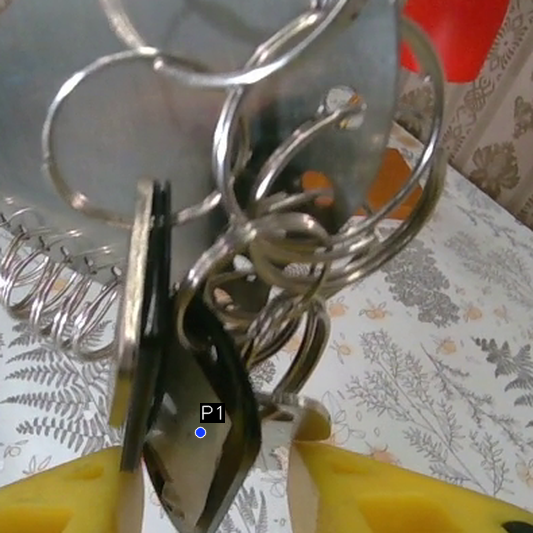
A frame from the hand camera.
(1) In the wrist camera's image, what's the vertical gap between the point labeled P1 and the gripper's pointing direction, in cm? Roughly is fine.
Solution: up by 2
